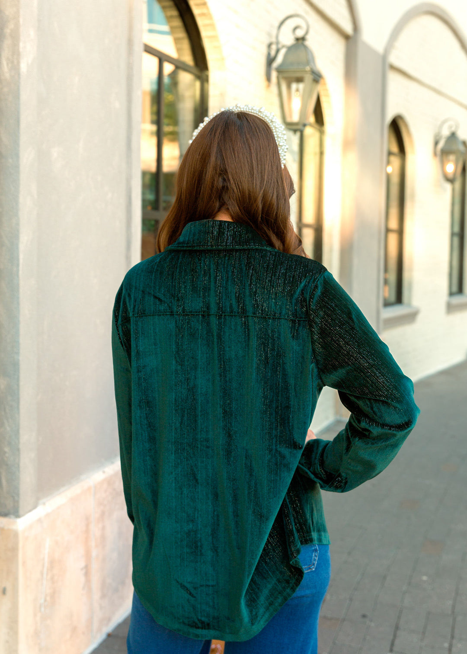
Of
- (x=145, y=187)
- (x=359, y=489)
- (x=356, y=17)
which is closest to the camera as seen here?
(x=145, y=187)

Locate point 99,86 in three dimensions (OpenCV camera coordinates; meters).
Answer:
(-0.54, -0.96, 2.81)

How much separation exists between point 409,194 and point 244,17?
16.0 feet

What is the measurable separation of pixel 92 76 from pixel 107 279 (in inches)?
31.9

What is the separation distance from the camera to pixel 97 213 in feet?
9.34

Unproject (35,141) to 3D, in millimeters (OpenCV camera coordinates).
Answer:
(-676, -632, 2389)

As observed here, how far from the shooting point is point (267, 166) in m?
1.43

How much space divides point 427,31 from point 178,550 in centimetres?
932

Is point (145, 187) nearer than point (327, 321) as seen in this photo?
No

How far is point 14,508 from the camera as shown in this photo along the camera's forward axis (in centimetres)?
243

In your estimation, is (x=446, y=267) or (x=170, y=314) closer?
(x=170, y=314)

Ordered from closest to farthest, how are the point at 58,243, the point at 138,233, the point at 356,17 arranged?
the point at 58,243 < the point at 138,233 < the point at 356,17

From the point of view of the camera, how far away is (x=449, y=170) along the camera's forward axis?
988 cm

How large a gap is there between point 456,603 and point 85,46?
3.00 metres

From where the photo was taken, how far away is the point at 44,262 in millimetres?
2502

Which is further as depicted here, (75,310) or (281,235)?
(75,310)

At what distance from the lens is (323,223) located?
268 inches

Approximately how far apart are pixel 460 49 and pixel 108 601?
10.1m

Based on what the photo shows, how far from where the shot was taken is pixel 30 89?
2346mm

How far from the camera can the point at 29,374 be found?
95.7 inches

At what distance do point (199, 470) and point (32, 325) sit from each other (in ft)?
4.03

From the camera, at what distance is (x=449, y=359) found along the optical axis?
1094 centimetres

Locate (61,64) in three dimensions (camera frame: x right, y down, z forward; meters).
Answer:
(-0.62, -0.95, 2.54)
